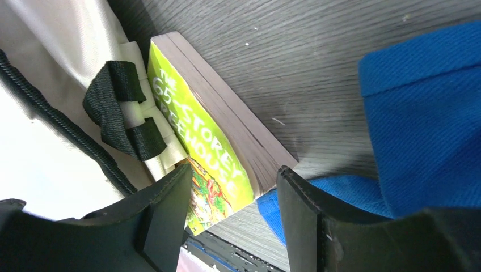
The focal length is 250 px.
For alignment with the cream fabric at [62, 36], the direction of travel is left.
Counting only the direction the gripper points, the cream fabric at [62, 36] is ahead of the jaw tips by 7 cm.
